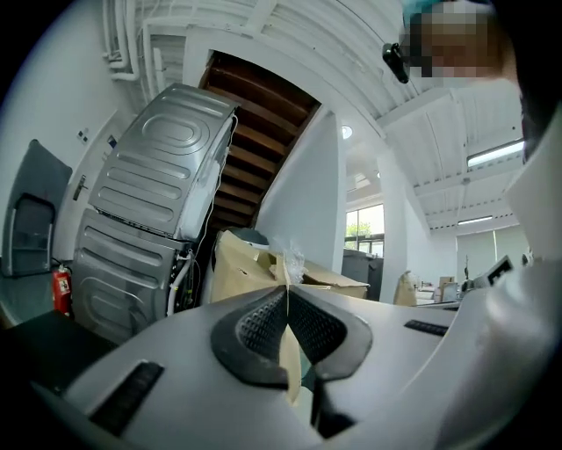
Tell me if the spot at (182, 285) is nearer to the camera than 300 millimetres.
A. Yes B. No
B
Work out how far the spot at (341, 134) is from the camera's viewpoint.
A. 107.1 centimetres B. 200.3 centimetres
A
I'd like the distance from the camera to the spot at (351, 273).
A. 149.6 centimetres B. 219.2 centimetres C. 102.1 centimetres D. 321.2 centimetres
C
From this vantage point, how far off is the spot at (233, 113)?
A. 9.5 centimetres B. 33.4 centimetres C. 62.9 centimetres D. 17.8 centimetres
C
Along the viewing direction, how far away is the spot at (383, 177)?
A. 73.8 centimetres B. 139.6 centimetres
B
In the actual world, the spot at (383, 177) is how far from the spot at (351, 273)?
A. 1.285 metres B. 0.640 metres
A
